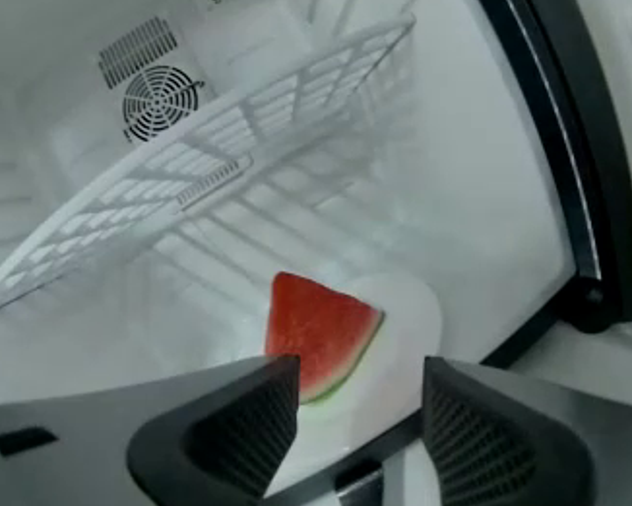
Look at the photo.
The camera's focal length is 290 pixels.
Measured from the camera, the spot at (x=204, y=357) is 34 cm away.
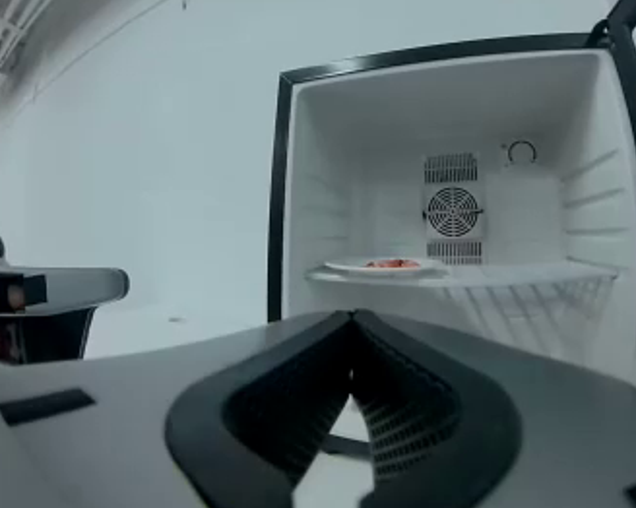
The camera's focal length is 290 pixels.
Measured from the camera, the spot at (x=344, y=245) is 49 cm away.
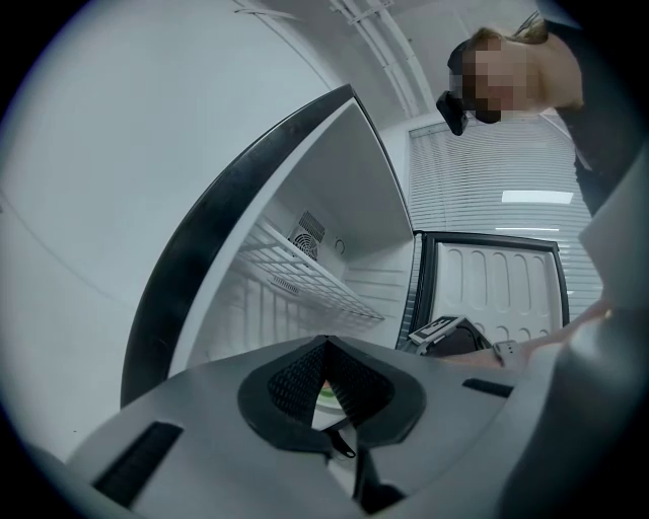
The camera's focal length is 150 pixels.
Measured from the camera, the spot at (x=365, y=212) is 37 cm away.
